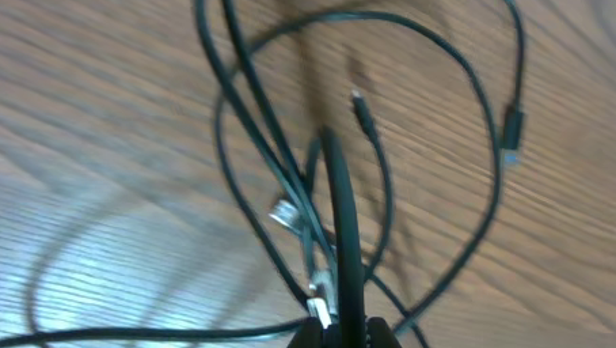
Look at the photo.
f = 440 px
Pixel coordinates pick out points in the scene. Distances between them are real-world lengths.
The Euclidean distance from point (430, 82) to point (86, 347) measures 26.2 cm.
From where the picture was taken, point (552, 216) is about 33.0 cm away.
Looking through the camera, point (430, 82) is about 28.8 cm away.
